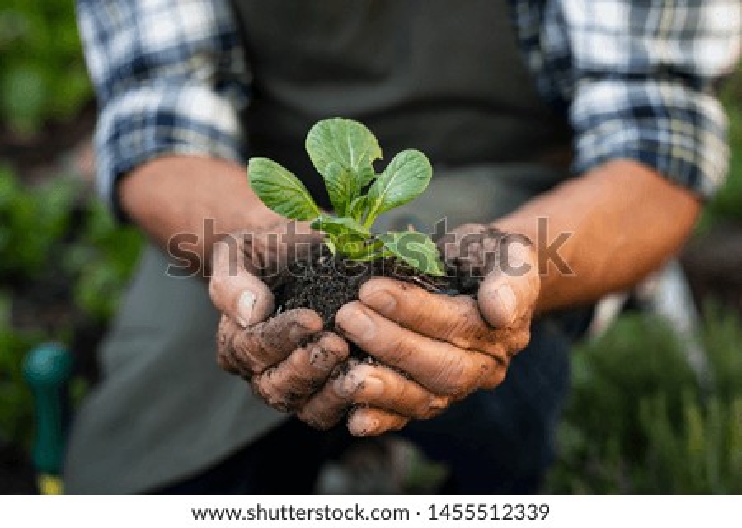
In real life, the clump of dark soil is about 10.8 centimetres long.
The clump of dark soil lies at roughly 84.7 centimetres from the camera.
